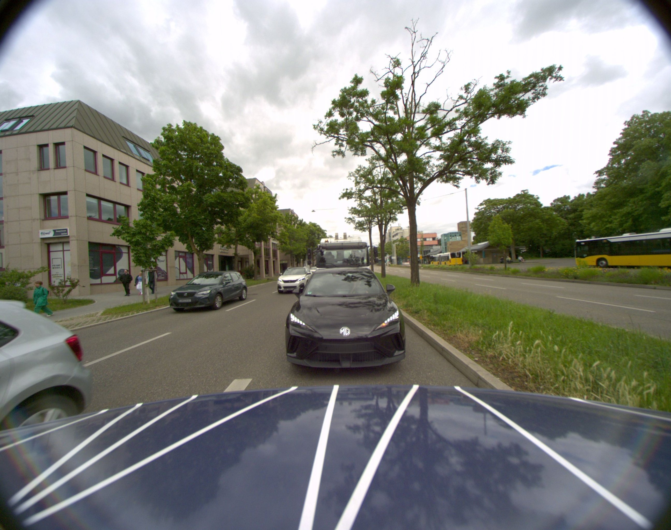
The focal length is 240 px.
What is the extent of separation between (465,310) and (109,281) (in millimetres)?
23254

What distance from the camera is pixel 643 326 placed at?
548 cm

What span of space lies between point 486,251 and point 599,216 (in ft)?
80.2

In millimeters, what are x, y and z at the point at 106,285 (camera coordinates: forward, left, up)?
(17297, 16911, -1283)

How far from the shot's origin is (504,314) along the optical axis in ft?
19.8

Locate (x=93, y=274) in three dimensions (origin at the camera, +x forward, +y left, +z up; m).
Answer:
(16.55, 17.06, -0.47)

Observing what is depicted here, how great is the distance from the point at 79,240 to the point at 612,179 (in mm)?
46723

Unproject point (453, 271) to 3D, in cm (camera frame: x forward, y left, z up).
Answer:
(3277, -1623, -55)

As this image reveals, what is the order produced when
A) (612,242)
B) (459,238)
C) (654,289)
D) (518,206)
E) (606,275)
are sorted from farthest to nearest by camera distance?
(459,238)
(518,206)
(612,242)
(606,275)
(654,289)

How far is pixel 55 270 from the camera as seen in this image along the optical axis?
52.4 ft

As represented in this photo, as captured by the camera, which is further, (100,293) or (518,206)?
(518,206)

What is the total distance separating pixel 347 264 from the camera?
9.35 metres

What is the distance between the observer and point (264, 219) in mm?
22404

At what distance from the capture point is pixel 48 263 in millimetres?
15851

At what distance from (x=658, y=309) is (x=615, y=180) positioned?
27.8m

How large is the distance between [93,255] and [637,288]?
32.4 metres

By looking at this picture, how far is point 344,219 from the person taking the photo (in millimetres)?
21393

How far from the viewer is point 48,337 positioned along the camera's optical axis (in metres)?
2.09

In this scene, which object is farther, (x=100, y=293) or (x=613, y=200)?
(x=613, y=200)

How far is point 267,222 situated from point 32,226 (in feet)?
50.8

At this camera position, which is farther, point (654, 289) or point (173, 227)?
point (173, 227)

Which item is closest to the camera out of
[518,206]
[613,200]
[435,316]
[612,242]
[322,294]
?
[322,294]

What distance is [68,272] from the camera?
625 inches
